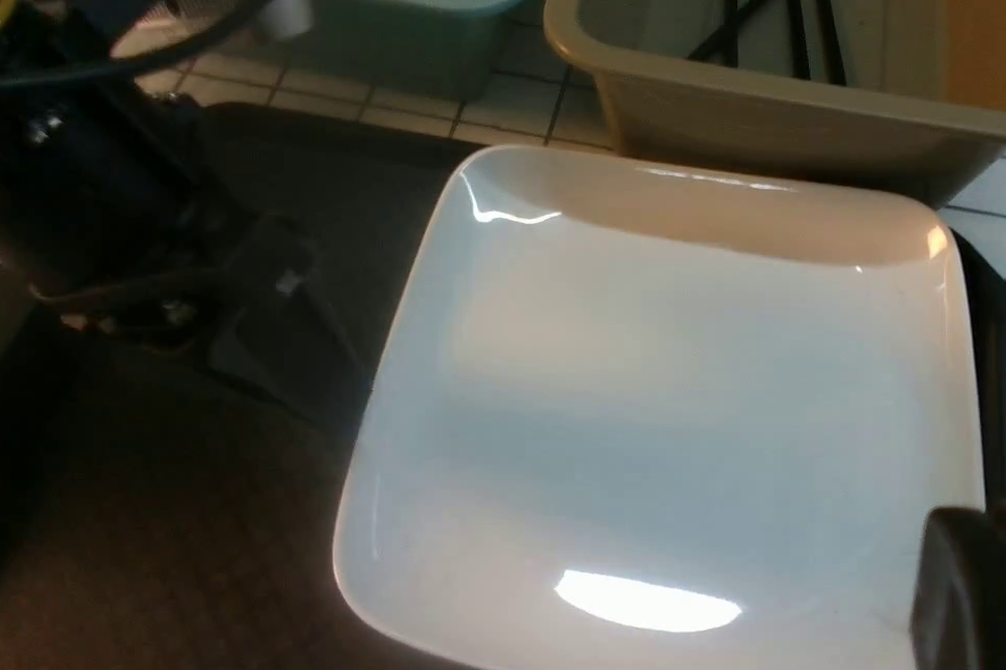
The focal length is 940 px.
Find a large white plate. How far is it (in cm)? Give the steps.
Location: (666, 410)
Opposite edges: (372, 392), (981, 476)
Size in the image = √((981 − 372)² + (476 − 392)²) = 615 px
Real size ≈ 24.3 cm
Depth = focal length × real size ÷ size in the image = 940 × 24.3 ÷ 615 = 37.1 cm
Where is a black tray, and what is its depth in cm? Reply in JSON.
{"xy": [168, 542], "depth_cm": 34.9}
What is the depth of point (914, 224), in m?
0.42
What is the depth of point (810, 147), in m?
0.41
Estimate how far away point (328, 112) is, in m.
0.47
